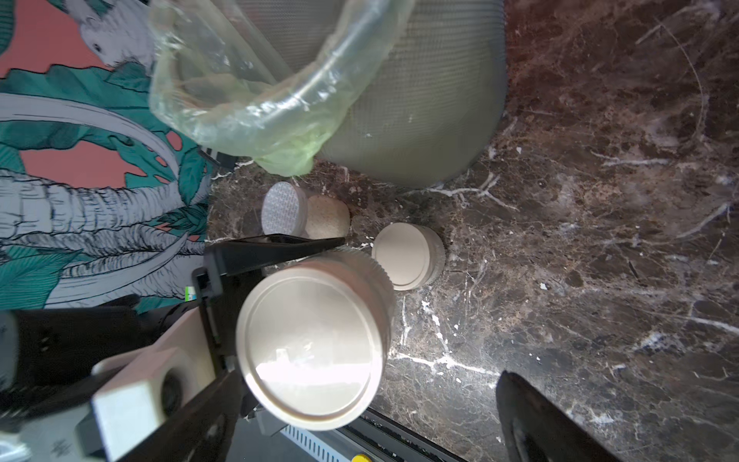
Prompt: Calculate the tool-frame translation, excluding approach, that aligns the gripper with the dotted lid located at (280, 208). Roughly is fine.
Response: Move 13 centimeters left and 4 centimeters down.

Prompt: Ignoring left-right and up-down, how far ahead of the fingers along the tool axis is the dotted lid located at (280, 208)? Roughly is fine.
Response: Still 29 centimeters.

